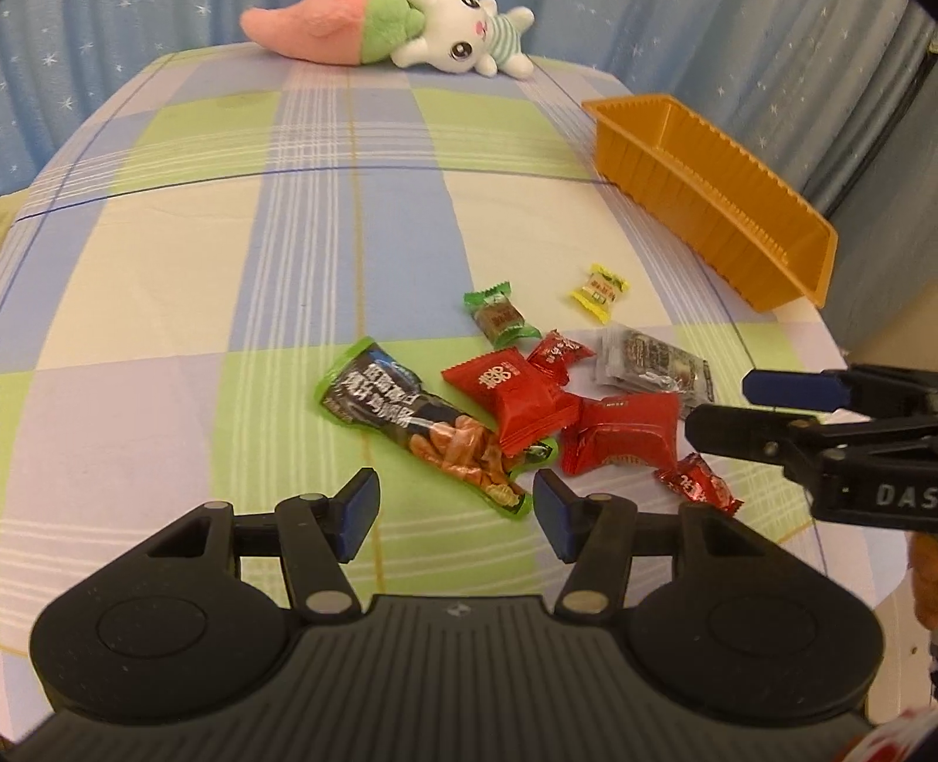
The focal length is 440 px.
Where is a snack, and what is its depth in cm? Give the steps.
Position in the image: (490, 308)
Edge pixels: (480, 329), (514, 307)
Apparent span = √((514 - 480)² + (329 - 307)²) = 40 px
Real span ≈ 2.4 cm
Distance = focal length · real span / apparent span = 440 · 2.4 / 40 = 26.4 cm
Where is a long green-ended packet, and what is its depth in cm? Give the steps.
Position in the image: (366, 390)
Edge pixels: (332, 366), (518, 471)
Apparent span = √((518 - 332)² + (471 - 366)²) = 214 px
Real span ≈ 10.1 cm
Distance = focal length · real span / apparent span = 440 · 10.1 / 214 = 20.8 cm
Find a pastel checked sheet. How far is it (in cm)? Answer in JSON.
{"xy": [252, 210], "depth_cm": 27.8}
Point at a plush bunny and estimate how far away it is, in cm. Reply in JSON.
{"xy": [451, 35], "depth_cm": 41.3}
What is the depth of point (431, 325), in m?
0.252
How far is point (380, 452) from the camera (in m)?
0.206
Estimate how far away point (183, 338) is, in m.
0.216
